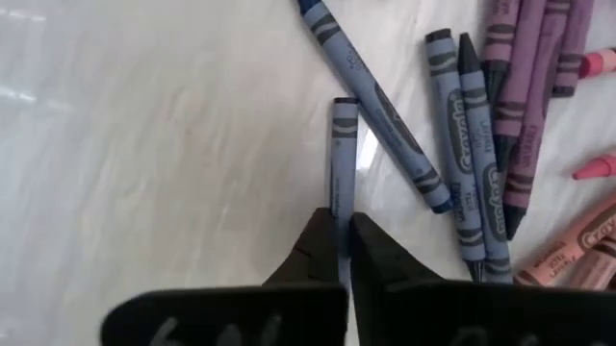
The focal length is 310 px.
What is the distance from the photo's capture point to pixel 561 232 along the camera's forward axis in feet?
0.331

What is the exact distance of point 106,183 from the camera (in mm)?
86

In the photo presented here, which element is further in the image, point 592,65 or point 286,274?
point 592,65

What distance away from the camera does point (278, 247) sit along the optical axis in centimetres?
9.3

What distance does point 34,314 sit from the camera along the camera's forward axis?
8.8 cm

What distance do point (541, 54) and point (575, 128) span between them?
0.091 ft

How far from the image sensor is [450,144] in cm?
9.2

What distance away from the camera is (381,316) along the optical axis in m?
0.065

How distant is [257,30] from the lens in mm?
86

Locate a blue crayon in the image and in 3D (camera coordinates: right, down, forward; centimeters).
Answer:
(344, 153), at (1.0, -0.6, 9.0)

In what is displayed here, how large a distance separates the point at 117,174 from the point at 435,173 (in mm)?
92

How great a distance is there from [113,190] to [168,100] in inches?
1.18

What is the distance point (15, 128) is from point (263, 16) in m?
0.073

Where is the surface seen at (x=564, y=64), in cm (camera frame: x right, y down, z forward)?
(7.5, -3.2, 9.1)

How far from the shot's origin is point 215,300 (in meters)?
0.034

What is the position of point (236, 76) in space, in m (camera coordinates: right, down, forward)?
(-0.021, -0.027, 0.087)

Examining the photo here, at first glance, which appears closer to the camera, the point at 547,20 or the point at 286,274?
the point at 286,274
